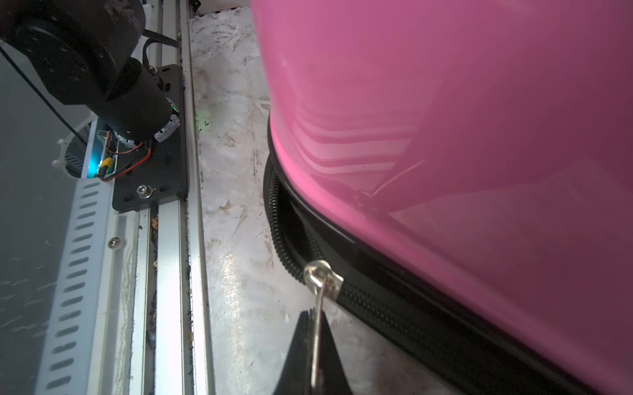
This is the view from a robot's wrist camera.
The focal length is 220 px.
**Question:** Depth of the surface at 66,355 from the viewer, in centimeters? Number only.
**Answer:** 17.8

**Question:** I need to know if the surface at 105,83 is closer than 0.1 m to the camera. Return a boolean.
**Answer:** false

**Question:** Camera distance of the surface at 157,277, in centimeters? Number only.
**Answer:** 20.2

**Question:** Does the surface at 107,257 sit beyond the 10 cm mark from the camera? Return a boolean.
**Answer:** true

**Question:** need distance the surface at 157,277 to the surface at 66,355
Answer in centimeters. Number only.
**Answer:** 8.0

